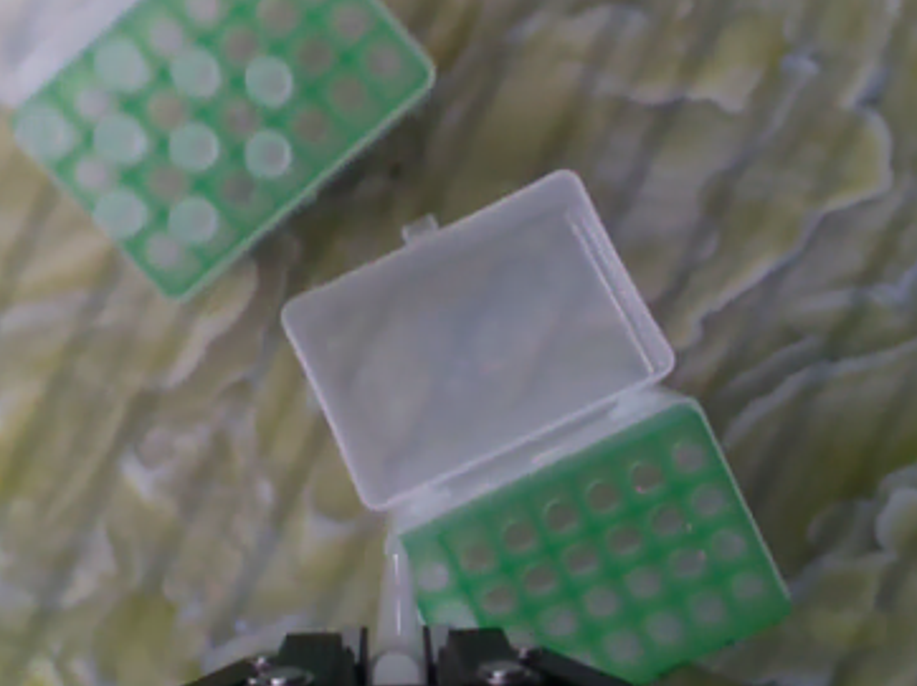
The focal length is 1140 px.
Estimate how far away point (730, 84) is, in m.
0.520
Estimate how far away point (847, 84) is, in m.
0.522
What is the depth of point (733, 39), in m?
0.518
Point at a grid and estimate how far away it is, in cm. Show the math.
Location: (259, 67)
Opposite edges: (139, 4), (310, 194)
Span in pixels = √((310 - 139)² + (194 - 4)²) = 256 px
True span ≈ 8.3 cm
Depth = focal length × true span / span in pixels = 1140 × 8.3 / 256 = 37.0 cm
